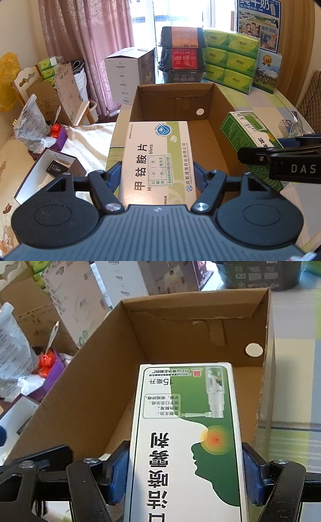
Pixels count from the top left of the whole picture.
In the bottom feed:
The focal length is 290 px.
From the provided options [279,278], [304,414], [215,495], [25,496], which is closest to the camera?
[25,496]

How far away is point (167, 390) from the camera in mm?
133

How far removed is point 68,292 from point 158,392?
1.065 metres

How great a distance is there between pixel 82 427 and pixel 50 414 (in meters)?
0.052

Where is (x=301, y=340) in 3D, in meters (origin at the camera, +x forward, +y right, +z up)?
(0.419, 0.223, 0.079)

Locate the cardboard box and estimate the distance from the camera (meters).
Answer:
(92, 381), 0.349 meters

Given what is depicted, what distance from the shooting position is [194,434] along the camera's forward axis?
0.116m

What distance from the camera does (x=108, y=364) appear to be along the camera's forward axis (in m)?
0.377

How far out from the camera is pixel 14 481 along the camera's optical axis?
82 mm

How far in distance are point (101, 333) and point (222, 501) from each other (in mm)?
303

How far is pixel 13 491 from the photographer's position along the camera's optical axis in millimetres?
80

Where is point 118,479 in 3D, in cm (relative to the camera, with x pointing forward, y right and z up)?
(10.0, -1.5, -3.1)

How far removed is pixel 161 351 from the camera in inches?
17.22

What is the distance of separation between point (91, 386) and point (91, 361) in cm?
3.0

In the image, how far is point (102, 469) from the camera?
0.322 ft

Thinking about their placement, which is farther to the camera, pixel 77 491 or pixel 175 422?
pixel 175 422

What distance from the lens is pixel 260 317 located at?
13.42 inches

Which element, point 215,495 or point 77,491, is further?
point 215,495
